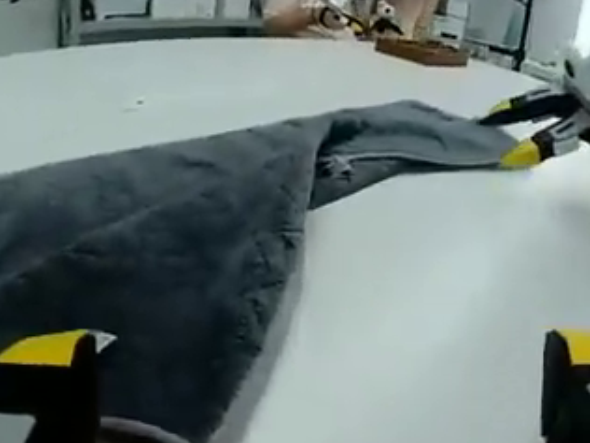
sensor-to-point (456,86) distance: 0.981m.
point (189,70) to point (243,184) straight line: 0.513m.
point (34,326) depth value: 0.181m.
